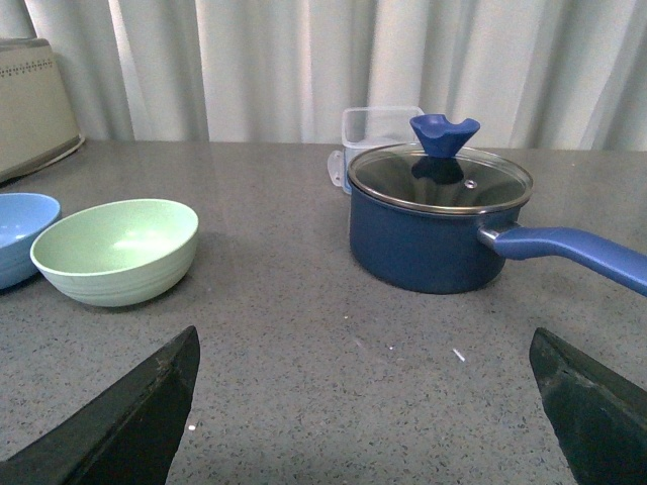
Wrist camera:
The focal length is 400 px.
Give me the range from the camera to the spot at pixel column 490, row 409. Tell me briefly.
Roughly 263mm.

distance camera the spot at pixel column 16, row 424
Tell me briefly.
It's 254mm away.

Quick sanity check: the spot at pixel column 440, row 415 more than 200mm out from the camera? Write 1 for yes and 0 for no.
1

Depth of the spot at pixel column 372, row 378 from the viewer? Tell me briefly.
Roughly 285mm.

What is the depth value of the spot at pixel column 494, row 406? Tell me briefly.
Estimated at 265mm.

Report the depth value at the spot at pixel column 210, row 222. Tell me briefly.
It's about 492mm away.

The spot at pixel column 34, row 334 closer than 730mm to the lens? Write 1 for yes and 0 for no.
1

